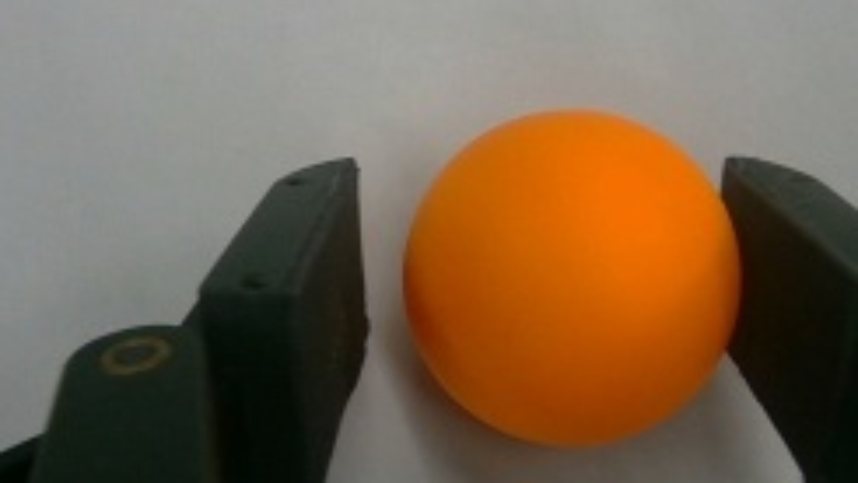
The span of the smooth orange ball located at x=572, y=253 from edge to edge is 3.7 centimetres.
